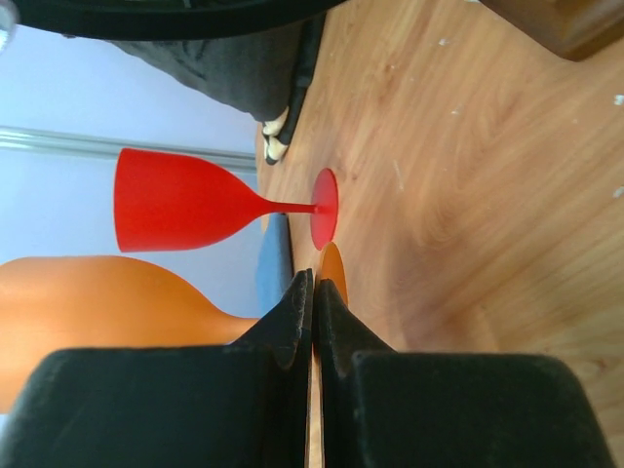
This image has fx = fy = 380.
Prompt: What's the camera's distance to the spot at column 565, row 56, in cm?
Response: 11.8 centimetres

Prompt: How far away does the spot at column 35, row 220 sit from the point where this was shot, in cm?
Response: 62.9 centimetres

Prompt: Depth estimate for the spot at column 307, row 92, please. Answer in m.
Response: 0.422 metres

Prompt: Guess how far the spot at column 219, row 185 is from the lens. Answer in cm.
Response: 30.0 centimetres

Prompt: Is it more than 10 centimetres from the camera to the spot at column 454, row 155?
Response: Yes

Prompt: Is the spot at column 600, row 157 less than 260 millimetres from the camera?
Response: Yes

